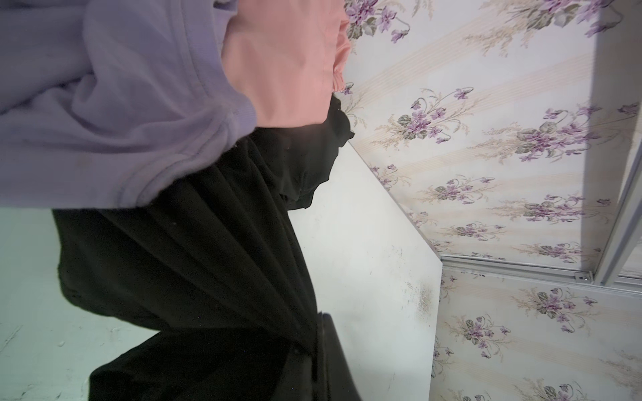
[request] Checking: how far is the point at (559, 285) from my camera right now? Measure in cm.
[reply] 68.4 cm.
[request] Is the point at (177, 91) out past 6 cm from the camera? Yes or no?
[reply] Yes
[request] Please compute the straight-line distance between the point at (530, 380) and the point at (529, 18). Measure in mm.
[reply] Around 859 mm.
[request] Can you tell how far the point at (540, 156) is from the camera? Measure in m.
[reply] The camera is 0.408 m from the point at (540, 156).
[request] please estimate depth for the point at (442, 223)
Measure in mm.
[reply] Approximately 694 mm.
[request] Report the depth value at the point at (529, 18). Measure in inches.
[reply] It's about 10.3 in away.
